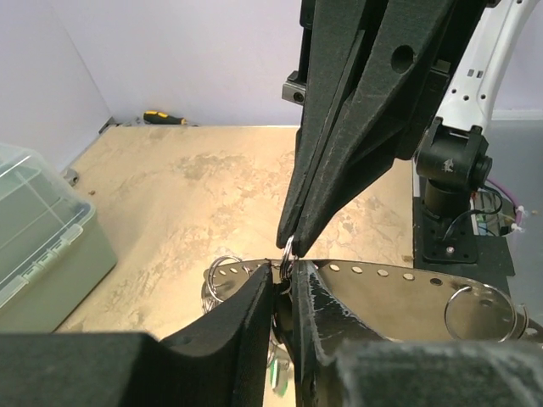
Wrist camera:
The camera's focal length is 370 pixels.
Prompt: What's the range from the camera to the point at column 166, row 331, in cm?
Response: approx. 48.0 centimeters

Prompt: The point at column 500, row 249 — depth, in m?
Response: approx. 0.458 meters

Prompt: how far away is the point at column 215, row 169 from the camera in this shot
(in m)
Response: approx. 0.720 meters

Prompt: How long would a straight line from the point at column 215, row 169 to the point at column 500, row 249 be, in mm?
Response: approx. 504 millimeters

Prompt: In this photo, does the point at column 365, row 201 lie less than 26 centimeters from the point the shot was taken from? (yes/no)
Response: no

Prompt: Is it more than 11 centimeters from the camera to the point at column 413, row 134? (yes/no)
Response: yes

